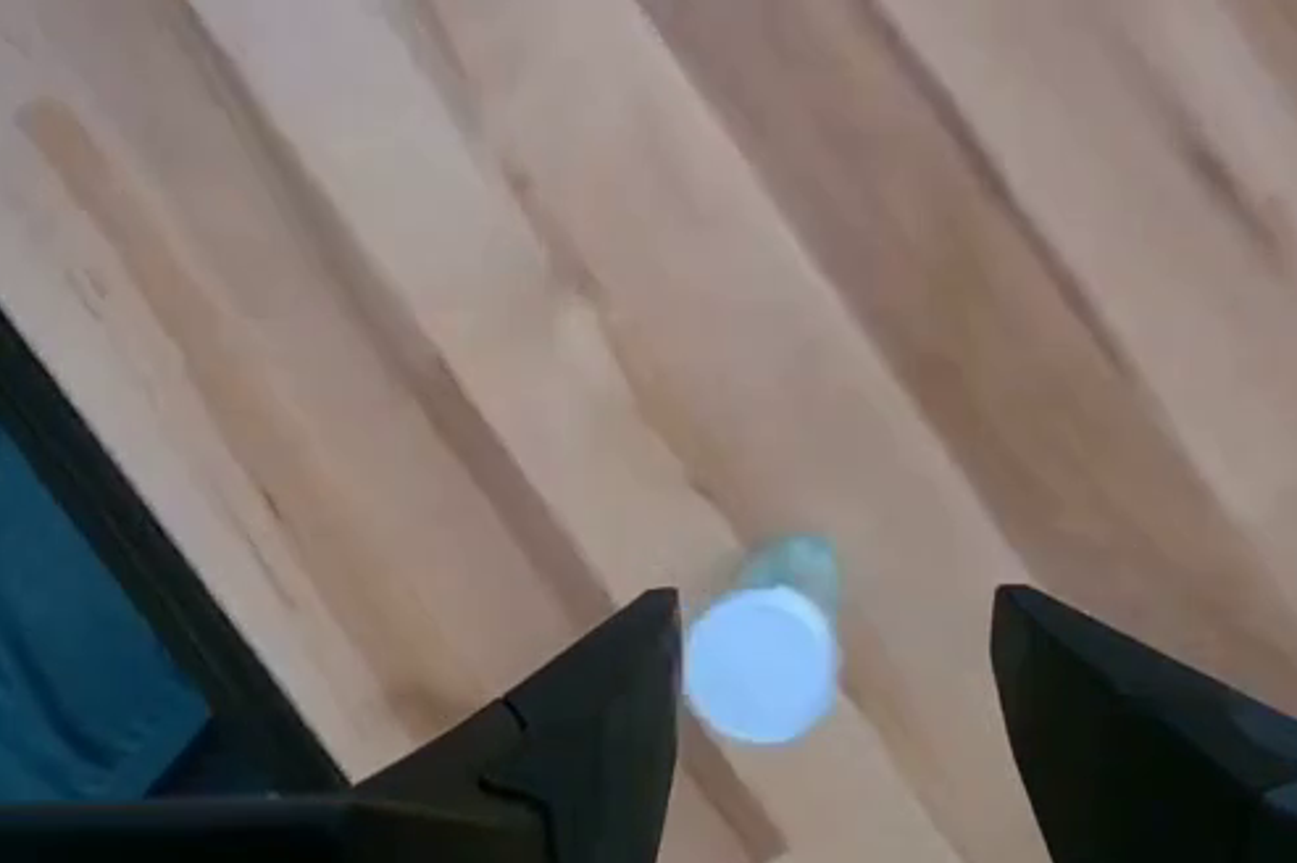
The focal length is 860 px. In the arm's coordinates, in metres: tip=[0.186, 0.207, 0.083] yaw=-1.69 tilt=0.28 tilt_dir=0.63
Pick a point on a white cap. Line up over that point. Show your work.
White cap: pixel (761, 656)
Spot straight below the gripper: (892, 492)
Error right in the picture ≈ -0.018 m
Error up in the picture ≈ -0.016 m
Picture right, in the arm's axes = (cos(yaw), sin(yaw)) = (cos(-1.69), sin(-1.69)) = (-0.119, -0.993)
Picture up, in the arm's axes = (-sin(yaw), cos(yaw)) = (0.993, -0.119)
Move = error right × picture right + error up × picture up = -0.018 × (-0.119, -0.993) + (-0.016) × (0.993, -0.119) = (-0.014, 0.020) m
Goal = tip + move = (0.186, 0.207) + (-0.014, 0.020) = (0.172, 0.227) m
Length of the move = √((-0.014)² + 0.020²) = 0.024 m
Lined up before the move (within 0.02 m)? 0.024 ≥ 0.02, so no
